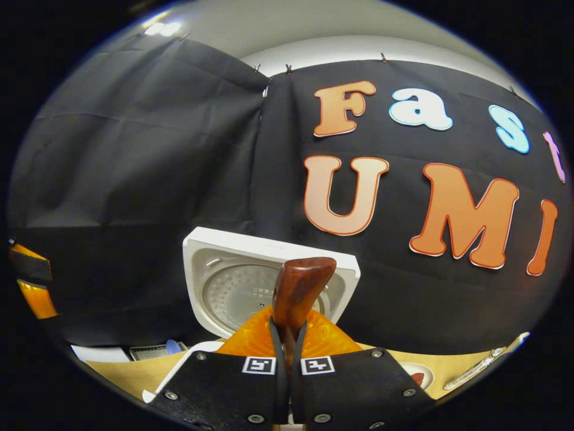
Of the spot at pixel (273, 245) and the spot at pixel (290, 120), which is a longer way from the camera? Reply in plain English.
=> For the spot at pixel (273, 245) versus the spot at pixel (290, 120), the deeper object is the spot at pixel (290, 120).
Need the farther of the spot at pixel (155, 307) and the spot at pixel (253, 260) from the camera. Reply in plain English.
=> Checking the spot at pixel (155, 307) against the spot at pixel (253, 260), the farther from the camera turns out to be the spot at pixel (155, 307).
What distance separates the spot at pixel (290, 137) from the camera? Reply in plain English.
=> The distance from the camera to the spot at pixel (290, 137) comes out to 76.5 centimetres.
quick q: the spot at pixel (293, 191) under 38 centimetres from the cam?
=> no
